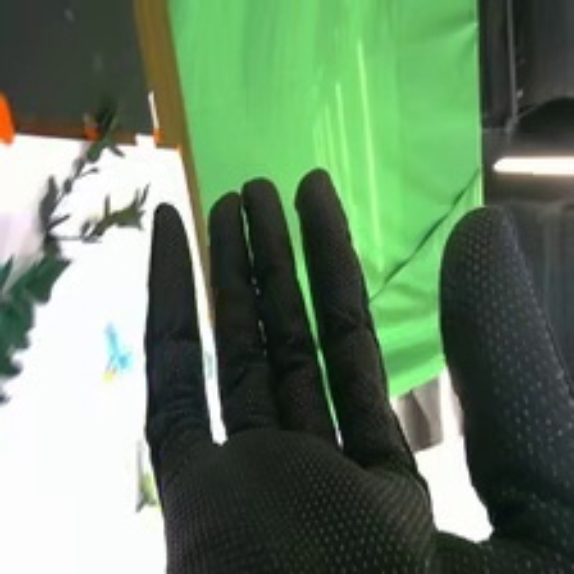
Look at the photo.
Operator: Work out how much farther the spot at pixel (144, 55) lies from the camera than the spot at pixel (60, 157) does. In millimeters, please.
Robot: 146 millimeters farther.
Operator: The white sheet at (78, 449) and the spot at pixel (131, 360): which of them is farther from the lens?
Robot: The more distant is the spot at pixel (131, 360).
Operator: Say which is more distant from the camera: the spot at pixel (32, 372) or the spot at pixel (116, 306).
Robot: The farther one is the spot at pixel (116, 306).
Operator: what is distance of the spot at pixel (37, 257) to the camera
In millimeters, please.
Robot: 183 millimeters from the camera.
